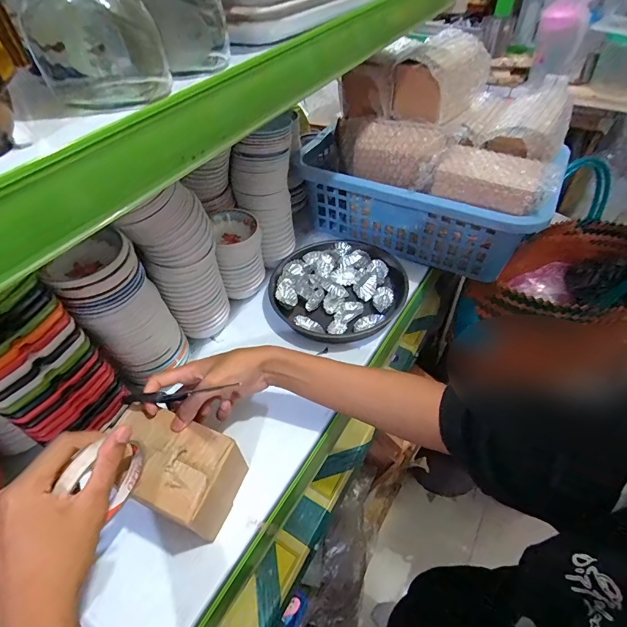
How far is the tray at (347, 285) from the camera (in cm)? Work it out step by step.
Endpoints: (267, 290), (408, 290)
Actual size ≈ 23.3 cm
Size in the image = 408 − 267 = 141 px
Focal length ≈ 370 px
Distance = focal length × actual size / size in the image = 370 × 23.3 / 141 = 61.1 cm
